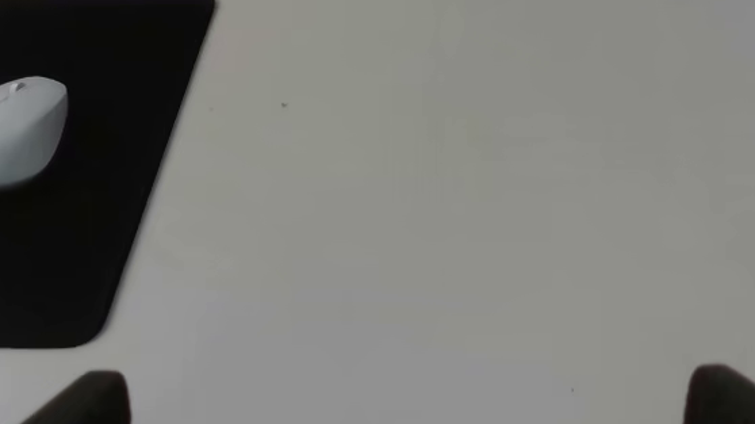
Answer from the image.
sideways move needed to align with the mouse located at x=7, y=133 (mm)? Digits only. Count right as positive.
-216
